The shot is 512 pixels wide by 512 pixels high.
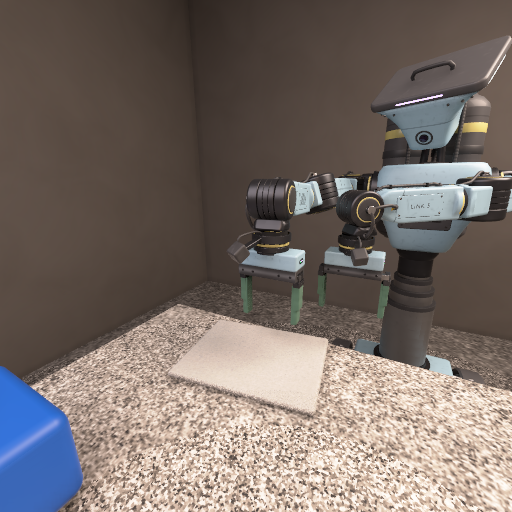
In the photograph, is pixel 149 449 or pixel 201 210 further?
pixel 201 210

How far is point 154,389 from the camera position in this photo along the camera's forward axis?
44.9cm

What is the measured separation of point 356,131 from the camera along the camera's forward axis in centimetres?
189.6

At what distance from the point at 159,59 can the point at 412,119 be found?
2108 millimetres

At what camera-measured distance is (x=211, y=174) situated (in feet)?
8.415

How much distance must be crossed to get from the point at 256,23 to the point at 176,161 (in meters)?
1.214

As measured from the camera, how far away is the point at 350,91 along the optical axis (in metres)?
1.853

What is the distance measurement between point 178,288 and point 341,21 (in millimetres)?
2411

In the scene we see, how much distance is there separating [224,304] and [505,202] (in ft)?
6.741

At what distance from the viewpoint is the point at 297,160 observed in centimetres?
214.4

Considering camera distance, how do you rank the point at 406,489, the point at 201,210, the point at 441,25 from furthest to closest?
the point at 201,210 > the point at 441,25 > the point at 406,489

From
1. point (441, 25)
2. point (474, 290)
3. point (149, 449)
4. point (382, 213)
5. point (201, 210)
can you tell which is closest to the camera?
point (149, 449)

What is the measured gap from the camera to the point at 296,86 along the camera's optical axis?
2.010 meters

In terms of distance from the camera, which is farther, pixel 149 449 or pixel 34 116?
pixel 34 116

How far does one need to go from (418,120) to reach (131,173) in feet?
6.086

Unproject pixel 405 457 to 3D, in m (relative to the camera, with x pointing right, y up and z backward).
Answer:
(0.187, -0.251, -0.333)

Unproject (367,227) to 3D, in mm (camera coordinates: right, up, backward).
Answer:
(209, 53, -499)

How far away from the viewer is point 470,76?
0.628 m

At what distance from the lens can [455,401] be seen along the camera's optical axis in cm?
41.5

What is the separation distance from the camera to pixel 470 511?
27.8 cm

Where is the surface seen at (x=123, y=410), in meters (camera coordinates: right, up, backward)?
(-0.203, -0.236, -0.408)

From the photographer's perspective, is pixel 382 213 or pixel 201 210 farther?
pixel 201 210

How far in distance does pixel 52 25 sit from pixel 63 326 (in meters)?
1.714
